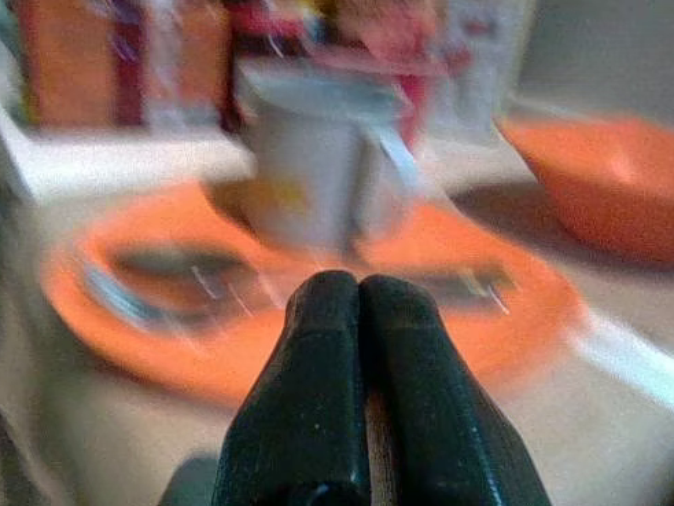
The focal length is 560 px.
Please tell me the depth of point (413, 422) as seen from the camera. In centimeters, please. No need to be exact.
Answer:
Approx. 6 cm
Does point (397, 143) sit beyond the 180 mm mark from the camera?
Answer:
Yes
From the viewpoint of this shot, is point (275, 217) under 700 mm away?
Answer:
Yes
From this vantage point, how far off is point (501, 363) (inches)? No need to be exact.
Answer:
Approx. 8 in
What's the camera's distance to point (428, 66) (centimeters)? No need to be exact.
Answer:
Approx. 49 cm
